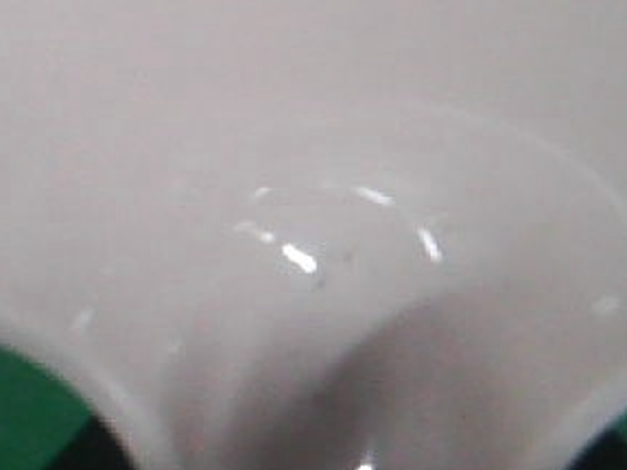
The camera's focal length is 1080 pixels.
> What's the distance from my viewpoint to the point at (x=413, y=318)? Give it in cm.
11.2
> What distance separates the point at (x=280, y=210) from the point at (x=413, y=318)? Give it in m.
0.019
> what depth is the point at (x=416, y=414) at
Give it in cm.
10.6
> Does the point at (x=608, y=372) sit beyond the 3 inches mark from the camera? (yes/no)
Yes.
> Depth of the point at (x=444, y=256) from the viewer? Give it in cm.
11.7
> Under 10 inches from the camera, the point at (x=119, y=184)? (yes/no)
Yes.
